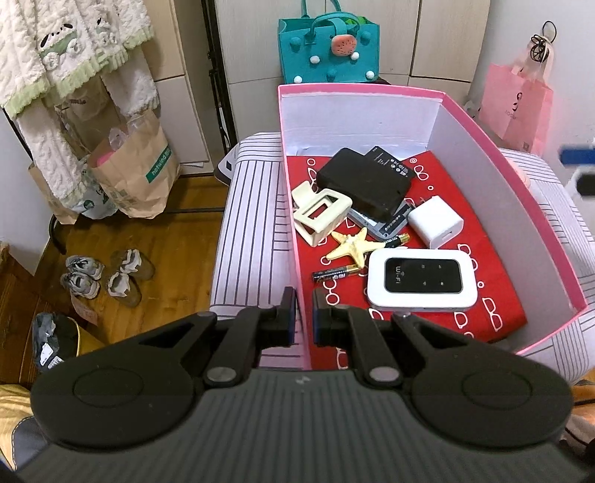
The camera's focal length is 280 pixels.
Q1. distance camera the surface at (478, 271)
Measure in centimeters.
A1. 22.2 centimeters

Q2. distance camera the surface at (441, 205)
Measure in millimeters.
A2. 252 millimeters

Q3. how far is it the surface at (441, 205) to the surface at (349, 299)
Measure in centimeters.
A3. 13.2 centimeters

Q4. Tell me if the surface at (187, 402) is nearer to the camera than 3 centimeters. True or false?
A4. False

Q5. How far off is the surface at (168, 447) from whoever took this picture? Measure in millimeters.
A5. 35 millimeters

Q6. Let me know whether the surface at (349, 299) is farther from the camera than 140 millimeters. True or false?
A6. True

